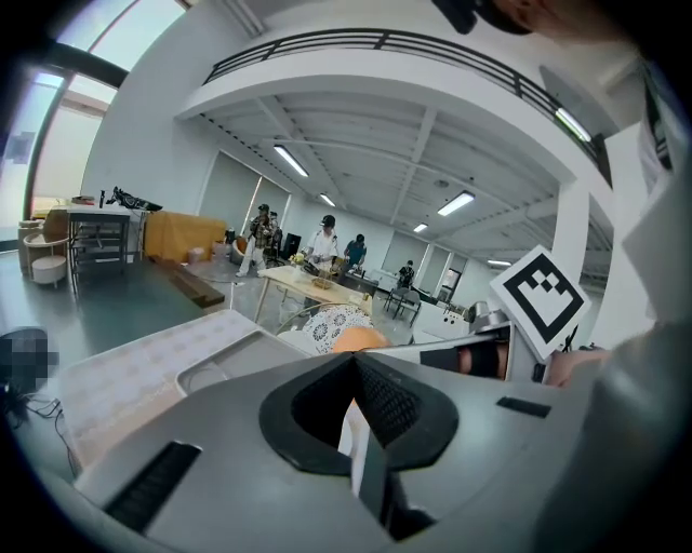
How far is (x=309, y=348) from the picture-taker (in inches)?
30.52

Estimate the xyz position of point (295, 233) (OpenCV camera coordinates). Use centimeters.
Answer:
(-163.0, -129.7, 487.7)

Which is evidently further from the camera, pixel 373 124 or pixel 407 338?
pixel 407 338

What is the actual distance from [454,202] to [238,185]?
15.375 ft

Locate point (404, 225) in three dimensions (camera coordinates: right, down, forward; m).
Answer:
(1.677, -1.482, 4.559)

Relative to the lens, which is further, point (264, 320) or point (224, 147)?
point (224, 147)

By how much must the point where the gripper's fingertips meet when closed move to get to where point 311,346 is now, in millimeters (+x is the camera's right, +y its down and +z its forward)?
(-189, 305, 664)

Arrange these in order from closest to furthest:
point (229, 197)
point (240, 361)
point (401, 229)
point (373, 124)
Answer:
1. point (240, 361)
2. point (373, 124)
3. point (229, 197)
4. point (401, 229)

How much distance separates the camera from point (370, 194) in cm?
404.8

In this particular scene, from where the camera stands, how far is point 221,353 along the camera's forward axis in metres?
0.335

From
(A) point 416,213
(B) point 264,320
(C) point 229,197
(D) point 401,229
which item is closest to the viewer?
(B) point 264,320

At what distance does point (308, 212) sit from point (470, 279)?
546.4 cm

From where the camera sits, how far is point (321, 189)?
454.3 centimetres

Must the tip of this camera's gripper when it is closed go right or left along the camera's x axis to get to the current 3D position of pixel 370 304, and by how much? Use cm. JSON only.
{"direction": "right", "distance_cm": 25.7}

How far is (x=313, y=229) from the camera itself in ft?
15.784

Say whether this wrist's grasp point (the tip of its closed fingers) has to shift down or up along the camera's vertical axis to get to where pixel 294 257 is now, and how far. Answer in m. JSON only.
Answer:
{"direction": "up", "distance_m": 0.247}

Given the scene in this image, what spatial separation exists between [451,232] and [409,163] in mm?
3166

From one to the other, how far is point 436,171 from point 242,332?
2.461 meters

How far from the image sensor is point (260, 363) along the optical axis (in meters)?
0.377

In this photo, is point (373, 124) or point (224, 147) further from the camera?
point (224, 147)

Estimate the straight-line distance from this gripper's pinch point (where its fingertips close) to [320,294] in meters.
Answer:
1.637

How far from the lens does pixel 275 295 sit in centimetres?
288.2

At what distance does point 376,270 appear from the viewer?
4.697 m

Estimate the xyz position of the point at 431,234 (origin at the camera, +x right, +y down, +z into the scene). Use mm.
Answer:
(2479, -1197, 4447)

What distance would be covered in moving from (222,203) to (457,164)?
15.262 ft

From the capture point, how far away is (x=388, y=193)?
11.562ft

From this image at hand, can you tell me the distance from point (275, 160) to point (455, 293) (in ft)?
20.713
